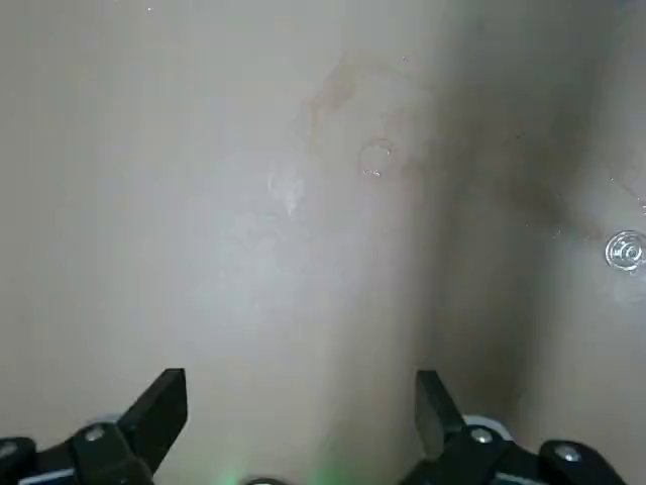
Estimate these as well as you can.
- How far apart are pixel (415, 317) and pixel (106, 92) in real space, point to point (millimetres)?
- I get 574 millimetres.
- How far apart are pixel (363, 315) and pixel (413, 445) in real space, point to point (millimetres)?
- I get 251 millimetres.
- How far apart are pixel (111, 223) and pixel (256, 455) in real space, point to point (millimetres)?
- I get 465 millimetres.
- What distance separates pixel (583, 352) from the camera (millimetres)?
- Its depth is about 611 millimetres.
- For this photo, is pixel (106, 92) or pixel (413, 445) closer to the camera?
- Closer: pixel (106, 92)
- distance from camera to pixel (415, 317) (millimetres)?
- Somewhere near 615 millimetres.
